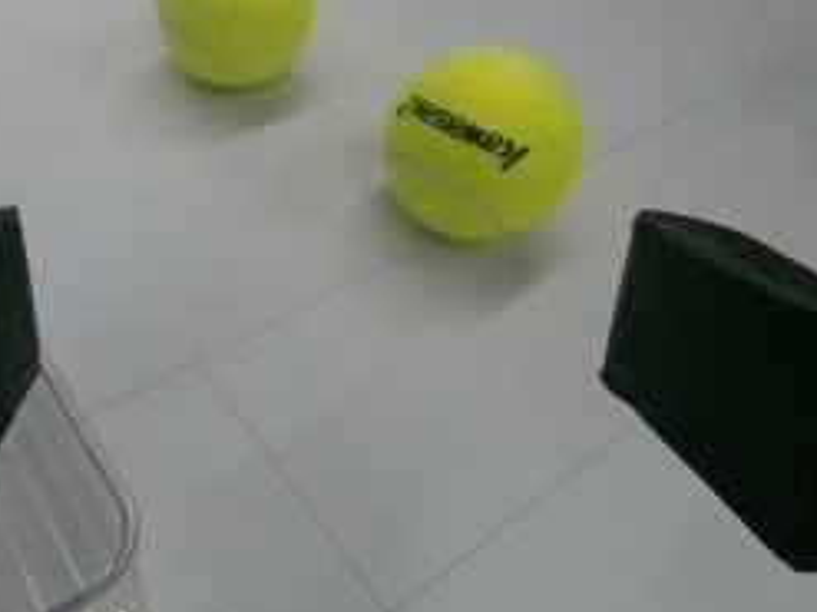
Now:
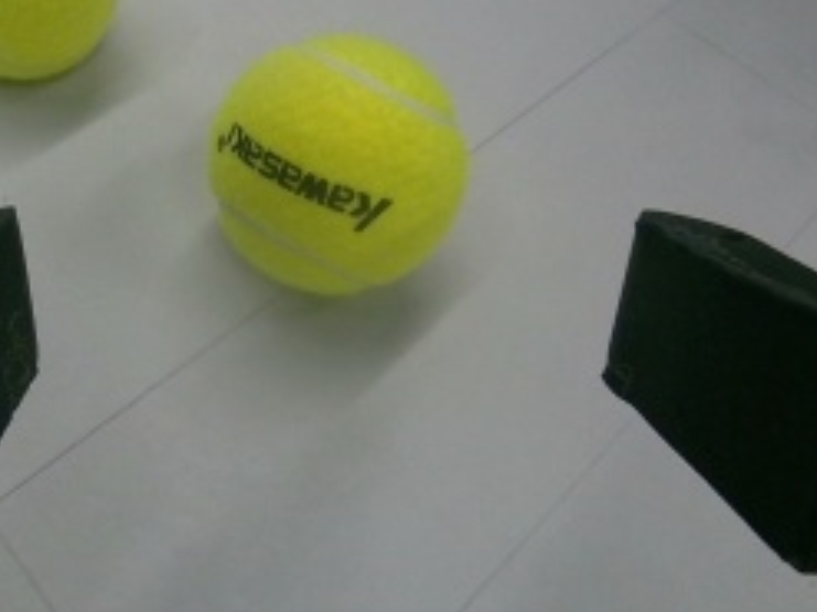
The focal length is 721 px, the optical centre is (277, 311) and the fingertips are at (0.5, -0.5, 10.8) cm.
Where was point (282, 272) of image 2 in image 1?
[436, 217]
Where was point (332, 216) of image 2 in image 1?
[485, 156]
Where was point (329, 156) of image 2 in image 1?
[486, 112]
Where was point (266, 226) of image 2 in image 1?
[432, 167]
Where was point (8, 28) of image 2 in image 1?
[238, 39]
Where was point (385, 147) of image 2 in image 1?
[527, 108]
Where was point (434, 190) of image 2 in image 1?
[561, 147]
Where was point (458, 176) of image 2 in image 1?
[577, 145]
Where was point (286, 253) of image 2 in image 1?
[444, 190]
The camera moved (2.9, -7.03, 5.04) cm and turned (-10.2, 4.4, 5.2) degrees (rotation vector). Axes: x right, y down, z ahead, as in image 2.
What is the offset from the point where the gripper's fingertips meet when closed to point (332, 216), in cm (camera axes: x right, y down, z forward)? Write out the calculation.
Same point in image 1: (485, 156)
Lens distortion: small
Without the rotation = (485, 156) rotated by (10.2, -4.4, -5.2) degrees = (415, 2)
Shift in y = 2 - 216 = -214 px
Pixels from centre = 2 - 311 = -309 px
Depth = (focal length * move down - pixels from centre * move ahead) / shift = (721 * (-7.03) - (-309) * 5.04) / (-214) = (-5068.63 - (-1557.36)) / (-214) = -3511.27 / (-214) = 16.4 cm
Right of the camera = (x - centre x) * depth / focal length = (332 - 277) * 16.4 / 721 = 1.3 cm
Down from the camera = (y - centre y) * depth / focal length = (216 - 311) * 16.4 / 721 = -2.2 cm
From the fingertips = (right, down, depth) - fingertips = (1.3, -2.2, 16.4) - (0.5, -0.5, 10.8) = (0.8, -1.7, 5.6) cm
If I closed now, would that point be between the fingertips? no
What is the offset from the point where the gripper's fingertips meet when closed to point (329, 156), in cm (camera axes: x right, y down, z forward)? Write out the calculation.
Same point in image 1: (486, 112)
Lens distortion: small
Without the rotation = (486, 112) rotated by (10.2, -4.4, -5.2) degrees = (414, -47)
Shift in y = -47 - 156 = -203 px
Pixels from centre = -47 - 311 = -358 px
Depth = (focal length * move down - pixels from centre * move ahead) / shift = (721 * (-7.03) - (-358) * 5.04) / (-203) = (-5068.63 - (-1804.32)) / (-203) = -3264.31 / (-203) = 16.1 cm
Right of the camera = (x - centre x) * depth / focal length = (329 - 277) * 16.1 / 721 = 1.2 cm
Down from the camera = (y - centre y) * depth / focal length = (156 - 311) * 16.1 / 721 = -3.5 cm
From the fingertips = (right, down, depth) - fingertips = (1.2, -3.5, 16.1) - (0.5, -0.5, 10.8) = (0.7, -3.0, 5.3) cm
If I closed now, would that point be between the fingertips? no
